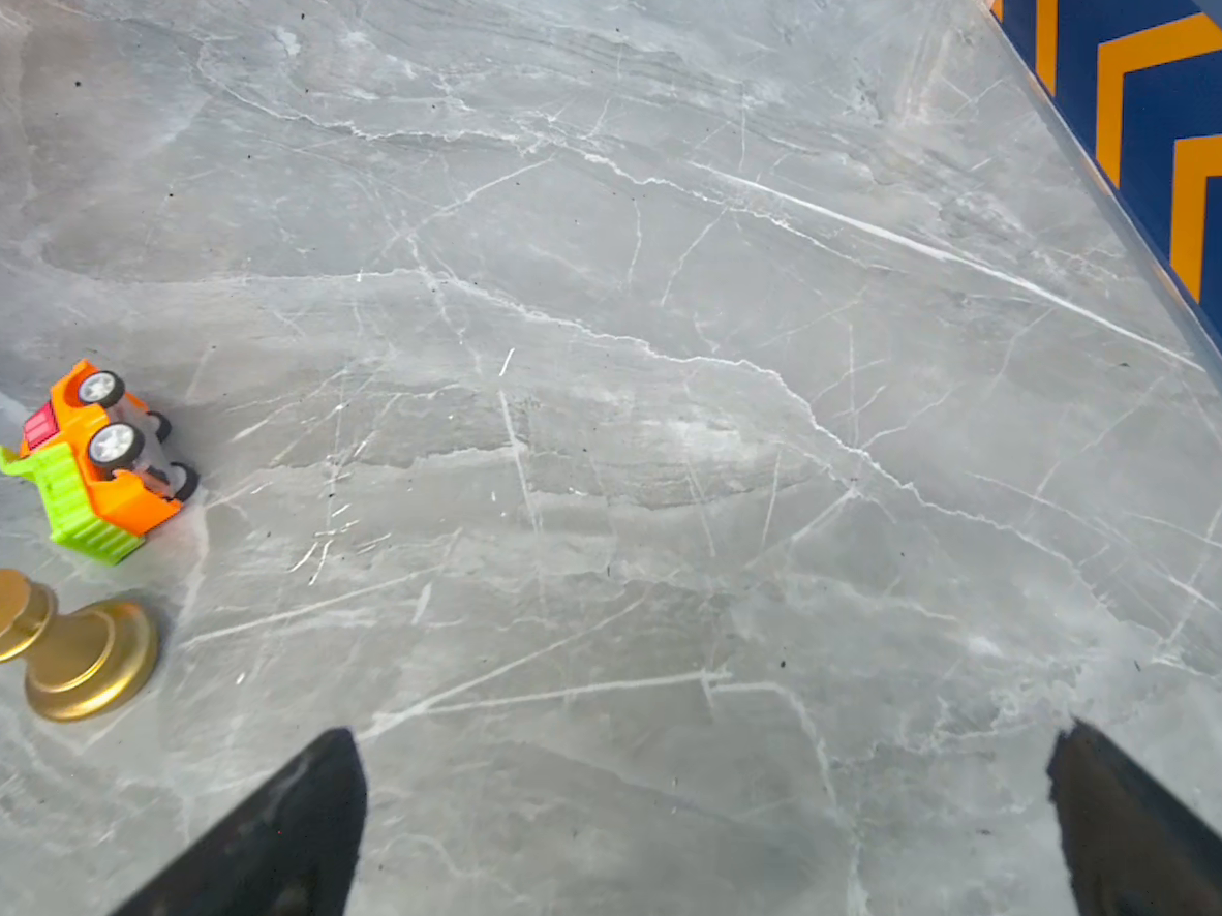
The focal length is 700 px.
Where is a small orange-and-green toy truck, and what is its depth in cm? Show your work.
Pixel: (100, 469)
Edges: (40, 410), (156, 526)
Size in pixels = sqrt((156 - 40)**2 + (526 - 410)**2) = 164 px
Physical size ~ 4.6 cm
Depth = focal length * physical size / size in pixels = 700 * 4.6 / 164 = 19.6 cm
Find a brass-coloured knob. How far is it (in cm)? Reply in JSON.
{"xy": [93, 650], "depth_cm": 17.8}
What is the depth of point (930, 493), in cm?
24.3
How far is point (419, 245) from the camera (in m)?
0.28
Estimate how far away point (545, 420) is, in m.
0.25
